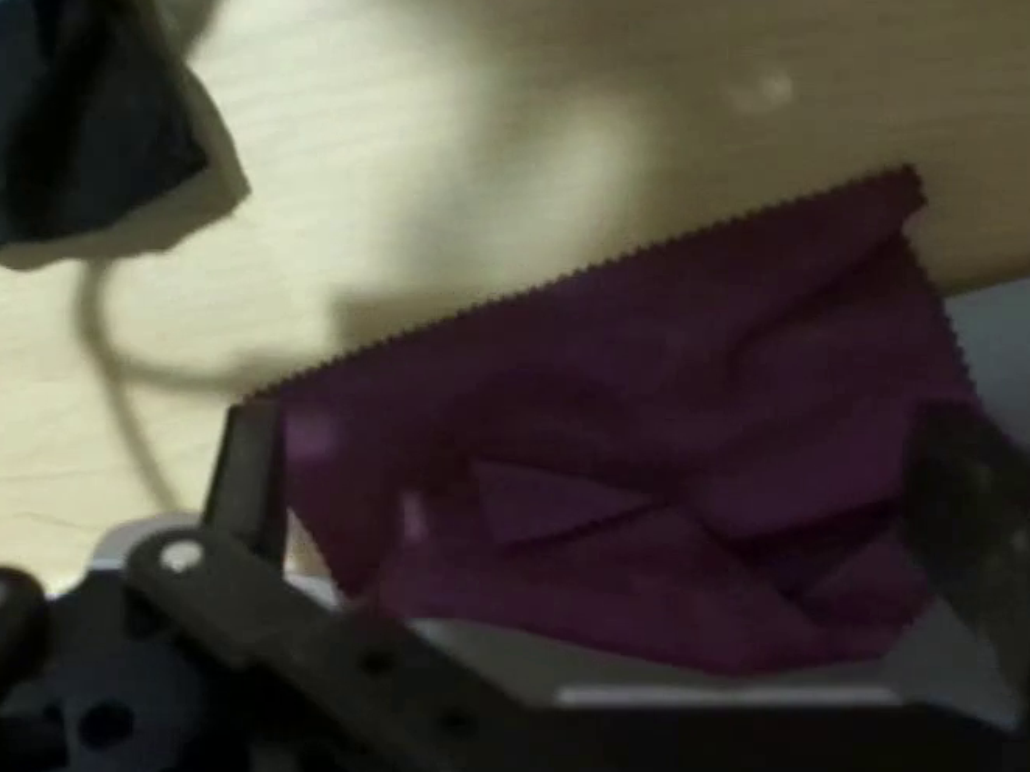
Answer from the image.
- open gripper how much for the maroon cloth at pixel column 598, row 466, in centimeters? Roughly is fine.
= 10
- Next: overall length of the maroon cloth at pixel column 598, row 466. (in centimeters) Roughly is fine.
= 16
